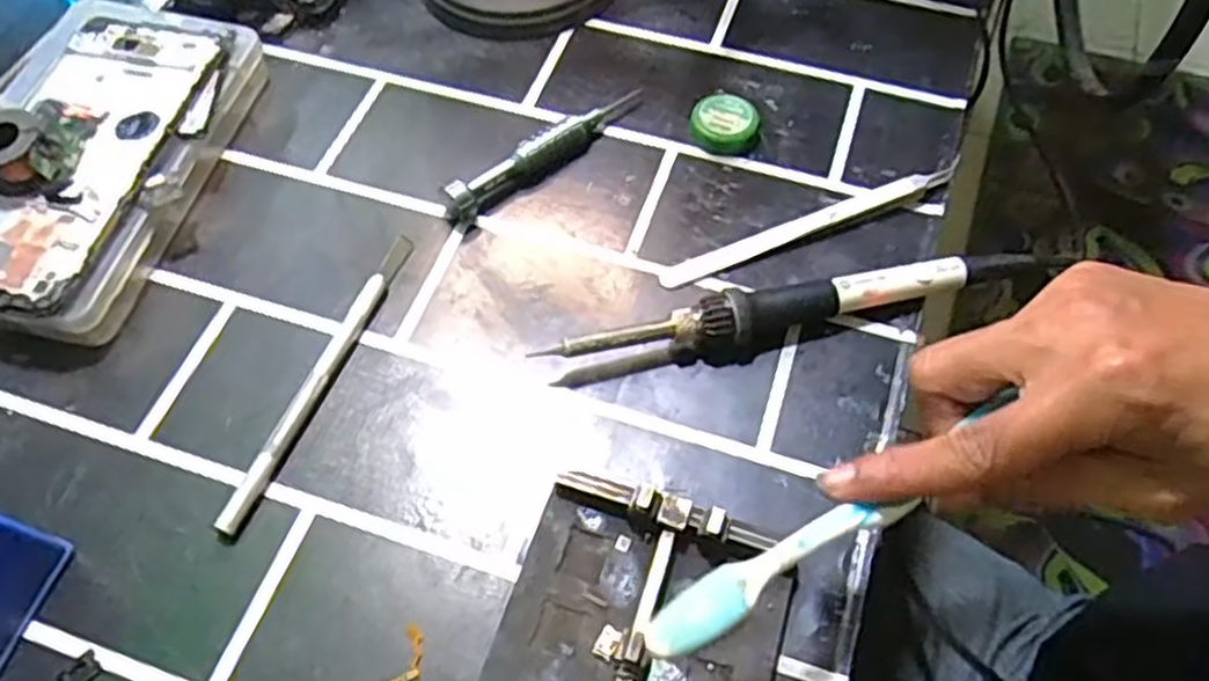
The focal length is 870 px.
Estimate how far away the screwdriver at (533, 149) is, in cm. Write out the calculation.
Edges: (446, 210), (641, 100)
Actual span across the line of sight ≈ 10.2 cm
Apparent span = sqrt((641 - 446)^2 + (210 - 100)^2) = 224 px
Distance from the camera = focal length * actual span / apparent span = 870 * 10.2 / 224 = 39.6 cm
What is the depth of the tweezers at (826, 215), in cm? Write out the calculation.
Edges: (658, 283), (953, 171)
Actual span across the line of sight ≈ 13.7 cm
Apparent span = sqrt((953 - 658)^2 + (283 - 171)^2) = 316 px
Distance from the camera = focal length * actual span / apparent span = 870 * 13.7 / 316 = 37.7 cm
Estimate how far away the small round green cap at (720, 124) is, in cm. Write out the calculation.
Edges: (688, 124), (761, 124)
Actual span across the line of sight ≈ 3.4 cm
Apparent span = 761 - 688 = 73 px
Distance from the camera = focal length * actual span / apparent span = 870 * 3.4 / 73 = 40.5 cm
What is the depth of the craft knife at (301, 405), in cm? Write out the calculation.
Edges: (408, 237), (223, 534)
Actual span across the line of sight ≈ 13.8 cm
Apparent span = sqrt((408 - 223)^2 + (534 - 237)^2) = 350 px
Distance from the camera = focal length * actual span / apparent span = 870 * 13.8 / 350 = 34.3 cm
